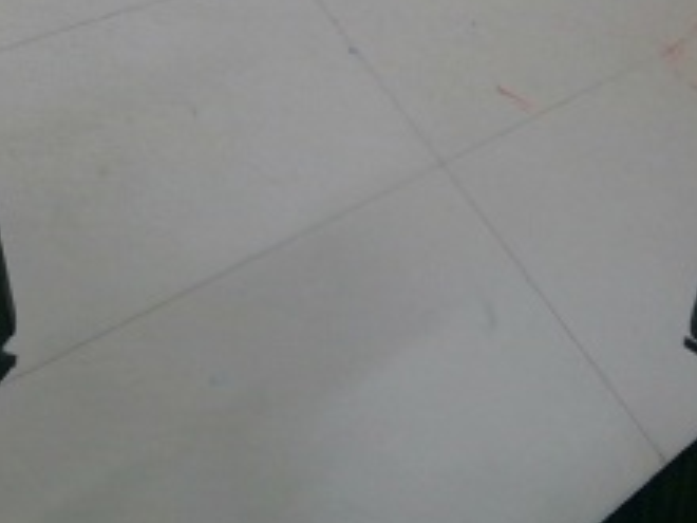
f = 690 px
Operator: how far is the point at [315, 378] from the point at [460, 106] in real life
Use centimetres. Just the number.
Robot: 10.9
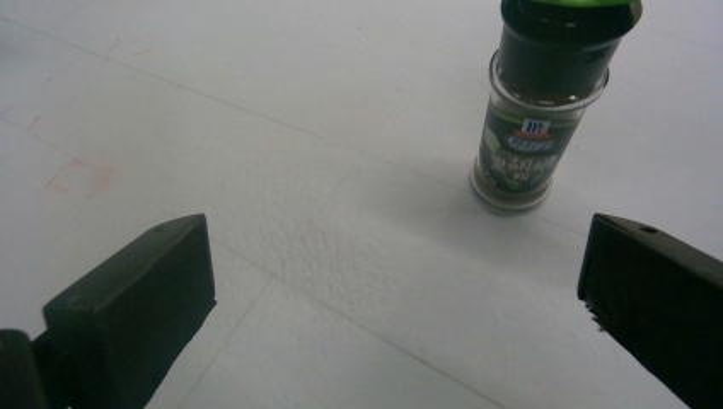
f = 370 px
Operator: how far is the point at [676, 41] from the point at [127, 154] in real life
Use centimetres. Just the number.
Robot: 38.6
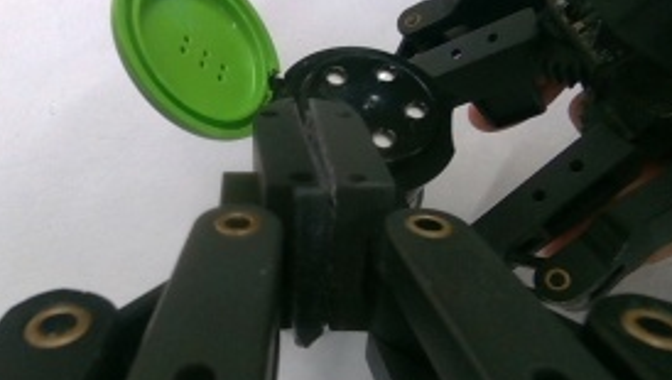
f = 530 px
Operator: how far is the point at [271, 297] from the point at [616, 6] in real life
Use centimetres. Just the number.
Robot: 7.9
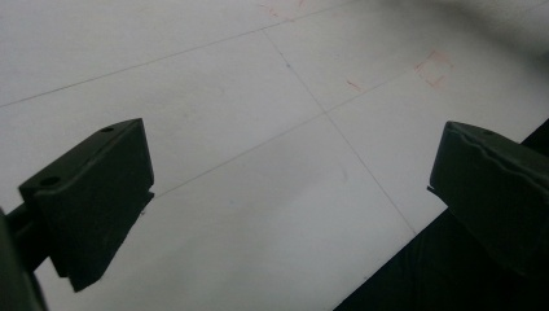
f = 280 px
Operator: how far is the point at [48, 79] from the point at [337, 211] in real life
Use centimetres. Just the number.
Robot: 20.4
